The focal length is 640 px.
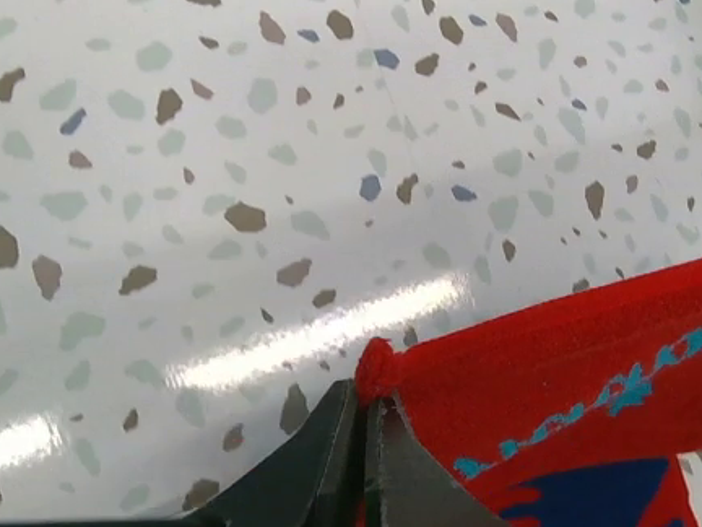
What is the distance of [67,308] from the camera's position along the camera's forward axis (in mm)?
307

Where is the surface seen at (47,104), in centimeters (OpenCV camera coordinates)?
(-14.9, -7.8, 32.6)

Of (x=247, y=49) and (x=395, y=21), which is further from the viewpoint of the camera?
(x=395, y=21)

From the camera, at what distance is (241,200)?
0.34 m

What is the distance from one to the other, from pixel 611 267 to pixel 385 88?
7.00 inches

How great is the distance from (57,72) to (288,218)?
0.441ft

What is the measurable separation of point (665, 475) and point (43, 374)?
335mm

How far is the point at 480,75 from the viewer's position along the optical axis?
393 mm

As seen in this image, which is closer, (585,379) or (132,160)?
(585,379)

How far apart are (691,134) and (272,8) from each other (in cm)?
29.3

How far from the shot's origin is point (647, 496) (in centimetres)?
34.2

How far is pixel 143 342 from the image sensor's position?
0.31m

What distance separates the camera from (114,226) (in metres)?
0.32

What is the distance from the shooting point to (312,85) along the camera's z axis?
0.36 meters

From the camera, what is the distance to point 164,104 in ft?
1.12

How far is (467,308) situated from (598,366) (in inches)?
7.30

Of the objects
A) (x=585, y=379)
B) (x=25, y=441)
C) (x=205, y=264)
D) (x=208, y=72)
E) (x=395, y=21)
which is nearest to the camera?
(x=585, y=379)

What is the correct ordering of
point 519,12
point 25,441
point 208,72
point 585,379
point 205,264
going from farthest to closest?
point 519,12
point 208,72
point 205,264
point 25,441
point 585,379

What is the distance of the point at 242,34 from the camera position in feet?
1.18

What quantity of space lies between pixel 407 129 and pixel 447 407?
0.24m

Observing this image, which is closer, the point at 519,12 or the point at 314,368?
the point at 314,368

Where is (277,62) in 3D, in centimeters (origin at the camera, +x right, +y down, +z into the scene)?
(-4.0, -11.1, 36.1)

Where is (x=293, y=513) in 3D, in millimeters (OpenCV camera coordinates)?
(-7, 30, 76)
